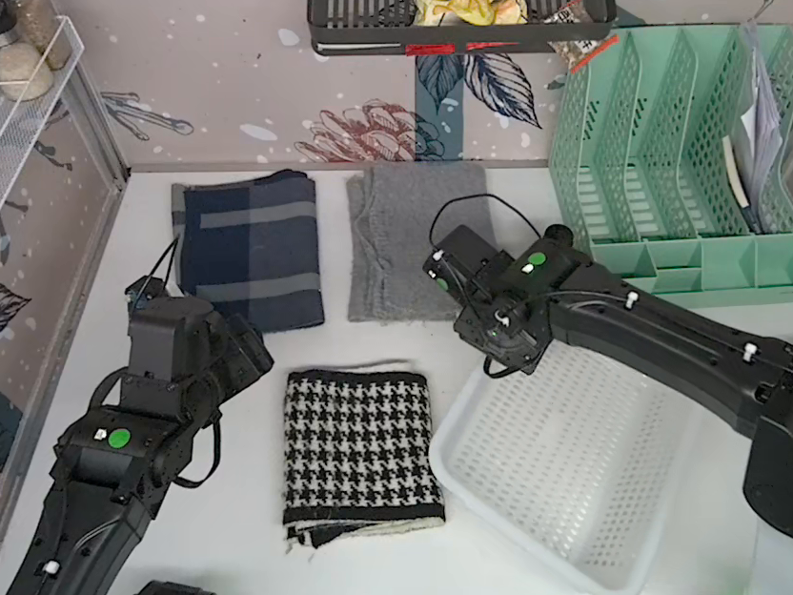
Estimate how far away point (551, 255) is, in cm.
62.0
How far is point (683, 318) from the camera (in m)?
0.543
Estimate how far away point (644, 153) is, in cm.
121.0
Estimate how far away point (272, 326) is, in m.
1.023
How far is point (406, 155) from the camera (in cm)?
127.2
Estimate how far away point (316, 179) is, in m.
1.212
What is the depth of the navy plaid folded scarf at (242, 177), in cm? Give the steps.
Real span ~ 22.9 cm
Edge pixels: (174, 182), (311, 172)
Span in pixels = sqrt((311 - 174)**2 + (182 - 172)**2) = 137 px
Focal length ~ 690 px
Depth = focal length * real span / span in pixels = 690 * 22.9 / 137 = 115.3 cm
